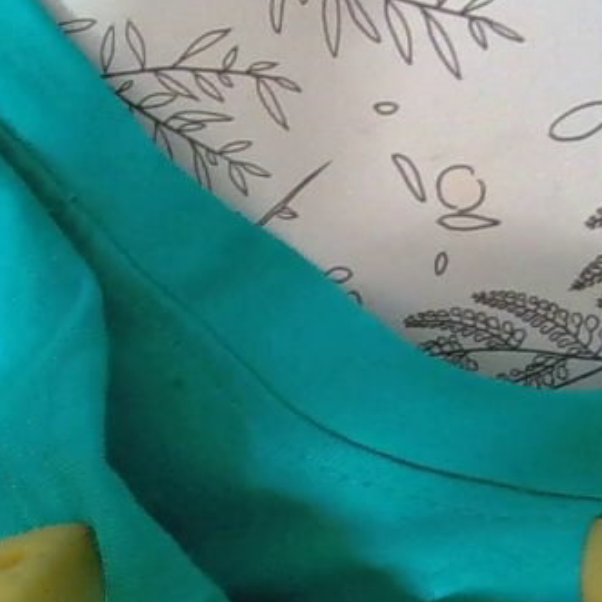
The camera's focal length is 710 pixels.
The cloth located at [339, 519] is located 0.2 in from the end effector's fingertips.
